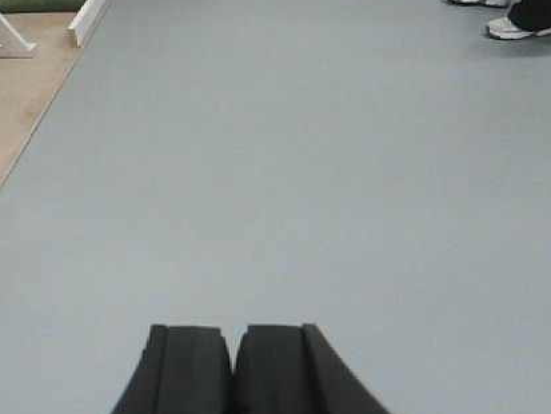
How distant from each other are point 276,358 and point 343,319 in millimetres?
1293

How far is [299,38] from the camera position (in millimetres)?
2779

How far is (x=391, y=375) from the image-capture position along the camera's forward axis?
4.182 ft

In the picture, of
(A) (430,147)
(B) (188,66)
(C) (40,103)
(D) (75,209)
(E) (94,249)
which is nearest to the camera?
(E) (94,249)

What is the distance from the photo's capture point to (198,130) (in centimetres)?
208.6

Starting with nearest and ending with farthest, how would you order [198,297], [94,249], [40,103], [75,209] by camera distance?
1. [198,297]
2. [94,249]
3. [75,209]
4. [40,103]

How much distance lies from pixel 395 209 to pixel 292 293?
0.43 m

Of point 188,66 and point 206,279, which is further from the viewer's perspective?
point 188,66

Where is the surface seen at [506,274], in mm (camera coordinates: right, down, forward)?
(516, 151, 1536)

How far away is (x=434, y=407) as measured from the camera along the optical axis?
1.22 metres

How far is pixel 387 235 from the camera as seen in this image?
64.73 inches

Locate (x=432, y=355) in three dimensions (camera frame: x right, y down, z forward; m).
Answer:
(0.304, 0.289, 1.320)

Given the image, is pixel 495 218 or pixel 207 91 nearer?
pixel 495 218

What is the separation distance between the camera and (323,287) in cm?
147.9

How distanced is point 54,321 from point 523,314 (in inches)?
38.58

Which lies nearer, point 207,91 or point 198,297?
point 198,297

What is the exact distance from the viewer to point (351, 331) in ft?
4.49

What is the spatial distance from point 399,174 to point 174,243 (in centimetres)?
68.5

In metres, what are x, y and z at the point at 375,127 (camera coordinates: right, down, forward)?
(0.315, -0.252, 2.121)

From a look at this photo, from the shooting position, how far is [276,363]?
12.6cm

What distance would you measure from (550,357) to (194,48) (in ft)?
6.05

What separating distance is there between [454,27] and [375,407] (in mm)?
2980

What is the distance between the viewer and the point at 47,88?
230.3 cm
